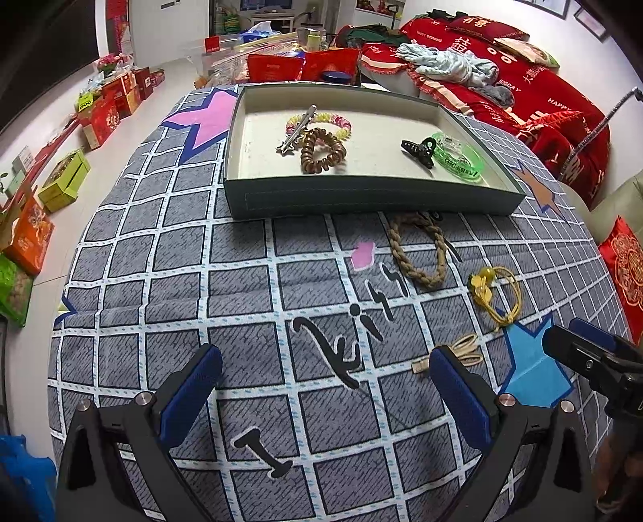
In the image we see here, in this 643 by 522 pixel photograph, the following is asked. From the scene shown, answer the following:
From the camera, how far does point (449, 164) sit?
8.91 inches

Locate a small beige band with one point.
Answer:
(462, 355)

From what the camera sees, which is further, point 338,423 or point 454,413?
point 338,423

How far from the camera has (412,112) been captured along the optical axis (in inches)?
11.44

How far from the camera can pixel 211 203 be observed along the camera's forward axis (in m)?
0.169

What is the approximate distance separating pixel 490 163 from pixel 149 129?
1956 millimetres

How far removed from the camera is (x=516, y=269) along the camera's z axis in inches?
7.02

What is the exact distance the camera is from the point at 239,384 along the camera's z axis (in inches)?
4.44

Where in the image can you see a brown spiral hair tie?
(322,151)

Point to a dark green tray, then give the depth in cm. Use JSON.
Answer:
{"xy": [362, 199], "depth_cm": 16.8}

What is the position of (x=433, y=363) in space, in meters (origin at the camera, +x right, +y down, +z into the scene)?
(0.051, 0.042, 0.104)

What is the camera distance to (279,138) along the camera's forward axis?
22.0 cm

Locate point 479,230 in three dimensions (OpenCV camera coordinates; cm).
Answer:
(14.3, -4.1, 19.5)

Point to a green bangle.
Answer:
(458, 159)

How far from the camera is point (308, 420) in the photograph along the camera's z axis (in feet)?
0.356

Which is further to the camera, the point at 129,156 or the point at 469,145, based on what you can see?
the point at 129,156

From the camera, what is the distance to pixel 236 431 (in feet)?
0.327

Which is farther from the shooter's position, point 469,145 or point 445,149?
point 469,145

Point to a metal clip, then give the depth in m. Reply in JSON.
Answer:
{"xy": [297, 129], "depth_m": 0.204}

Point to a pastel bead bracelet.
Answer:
(334, 119)

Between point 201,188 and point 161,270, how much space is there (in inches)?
3.09

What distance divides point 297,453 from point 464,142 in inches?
14.76

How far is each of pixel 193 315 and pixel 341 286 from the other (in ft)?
0.291
